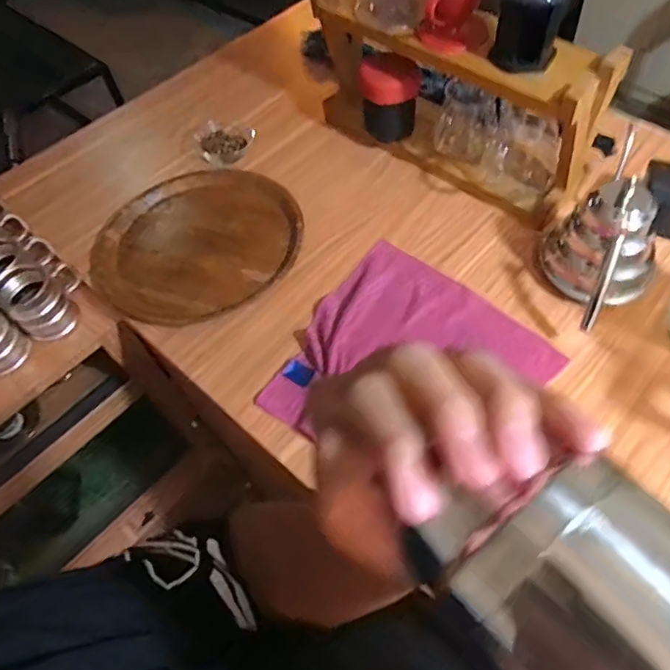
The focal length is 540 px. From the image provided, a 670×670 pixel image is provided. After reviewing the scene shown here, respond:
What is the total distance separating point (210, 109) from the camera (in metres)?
1.002

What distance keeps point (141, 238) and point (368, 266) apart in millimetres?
352

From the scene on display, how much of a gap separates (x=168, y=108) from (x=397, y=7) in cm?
49.1

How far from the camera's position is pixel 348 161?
0.895 metres

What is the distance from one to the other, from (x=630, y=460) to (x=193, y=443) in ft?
2.668

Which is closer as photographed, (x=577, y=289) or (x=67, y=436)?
(x=577, y=289)

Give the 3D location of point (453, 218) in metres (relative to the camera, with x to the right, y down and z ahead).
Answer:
(0.177, -0.173, 0.784)

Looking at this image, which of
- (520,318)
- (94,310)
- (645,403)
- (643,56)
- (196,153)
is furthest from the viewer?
(643,56)

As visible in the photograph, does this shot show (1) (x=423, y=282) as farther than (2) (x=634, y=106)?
No

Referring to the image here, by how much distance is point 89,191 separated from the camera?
0.949 meters

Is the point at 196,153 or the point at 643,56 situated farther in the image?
the point at 643,56

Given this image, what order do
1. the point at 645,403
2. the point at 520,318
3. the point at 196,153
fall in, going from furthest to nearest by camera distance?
the point at 196,153
the point at 520,318
the point at 645,403

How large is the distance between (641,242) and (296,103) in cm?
64.8

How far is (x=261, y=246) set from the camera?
0.786 meters

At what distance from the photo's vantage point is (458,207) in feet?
2.606

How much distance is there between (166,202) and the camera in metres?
0.867

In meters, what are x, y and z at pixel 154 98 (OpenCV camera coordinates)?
(-0.339, -0.449, 1.034)

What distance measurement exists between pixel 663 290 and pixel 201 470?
89.8cm

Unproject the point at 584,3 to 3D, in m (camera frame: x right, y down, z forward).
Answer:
(1.020, -1.356, 2.103)

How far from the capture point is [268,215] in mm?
821

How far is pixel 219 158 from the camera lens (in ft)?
2.988

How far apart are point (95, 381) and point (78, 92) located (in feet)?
5.166

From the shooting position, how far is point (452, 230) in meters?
0.774
